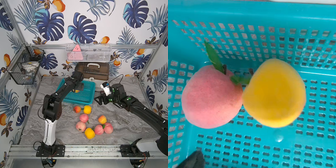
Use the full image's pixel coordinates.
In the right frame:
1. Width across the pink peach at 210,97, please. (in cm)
Approximately 6.5 cm
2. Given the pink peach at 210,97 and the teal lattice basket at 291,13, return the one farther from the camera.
The pink peach
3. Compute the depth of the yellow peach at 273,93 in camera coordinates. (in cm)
Approximately 13.8 cm
